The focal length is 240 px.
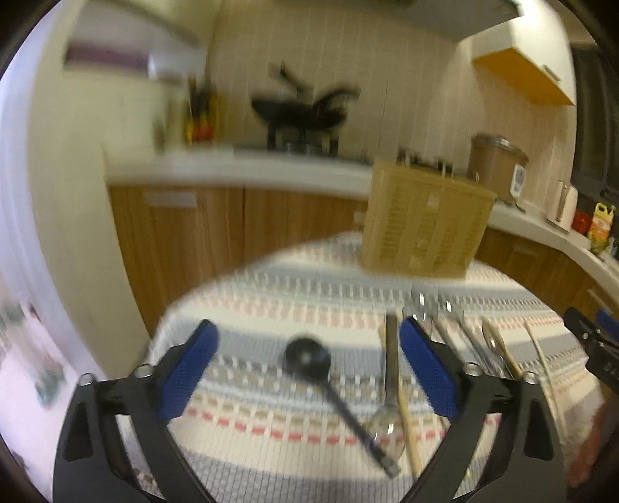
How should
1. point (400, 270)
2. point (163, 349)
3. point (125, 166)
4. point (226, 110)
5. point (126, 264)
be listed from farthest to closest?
point (226, 110), point (126, 264), point (125, 166), point (400, 270), point (163, 349)

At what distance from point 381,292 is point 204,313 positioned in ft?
0.691

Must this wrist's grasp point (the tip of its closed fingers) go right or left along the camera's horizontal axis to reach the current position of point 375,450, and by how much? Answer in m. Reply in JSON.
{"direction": "right", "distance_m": 0.047}

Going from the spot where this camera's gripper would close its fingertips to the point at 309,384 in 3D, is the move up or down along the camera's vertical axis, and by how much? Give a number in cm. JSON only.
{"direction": "down", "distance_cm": 6.9}

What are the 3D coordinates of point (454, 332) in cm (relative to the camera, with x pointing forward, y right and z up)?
(23.0, 16.9, -8.8)

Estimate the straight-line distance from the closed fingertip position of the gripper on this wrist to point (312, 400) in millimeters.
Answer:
82

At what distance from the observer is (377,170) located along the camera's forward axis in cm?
27.8

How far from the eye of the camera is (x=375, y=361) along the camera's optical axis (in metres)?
0.197

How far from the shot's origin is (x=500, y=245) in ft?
1.656

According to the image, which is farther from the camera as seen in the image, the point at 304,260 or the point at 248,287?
the point at 304,260

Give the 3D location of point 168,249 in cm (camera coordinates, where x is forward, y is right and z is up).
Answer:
(53.1, -36.0, 1.7)

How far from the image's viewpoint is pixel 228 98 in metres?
0.831

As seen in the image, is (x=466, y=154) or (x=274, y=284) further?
(x=466, y=154)

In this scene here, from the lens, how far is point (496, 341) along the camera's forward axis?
206mm

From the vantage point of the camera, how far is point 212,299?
25.1 centimetres

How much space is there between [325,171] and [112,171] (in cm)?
52.6

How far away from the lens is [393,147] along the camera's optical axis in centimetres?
92.7

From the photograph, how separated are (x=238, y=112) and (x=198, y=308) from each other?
944 millimetres

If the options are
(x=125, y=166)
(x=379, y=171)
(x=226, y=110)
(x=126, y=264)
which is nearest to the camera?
(x=379, y=171)

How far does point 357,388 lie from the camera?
0.562ft

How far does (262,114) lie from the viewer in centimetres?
59.2

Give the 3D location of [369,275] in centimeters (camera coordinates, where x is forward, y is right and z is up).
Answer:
(32.1, 8.3, -2.7)

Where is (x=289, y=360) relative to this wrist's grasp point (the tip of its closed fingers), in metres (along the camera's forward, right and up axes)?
(0.048, -0.016, -0.049)

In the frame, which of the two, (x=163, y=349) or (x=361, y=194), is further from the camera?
(x=361, y=194)

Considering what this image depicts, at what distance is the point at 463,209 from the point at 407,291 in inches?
5.30

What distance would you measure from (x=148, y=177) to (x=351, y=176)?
0.446 metres

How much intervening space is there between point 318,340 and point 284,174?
1.057 feet
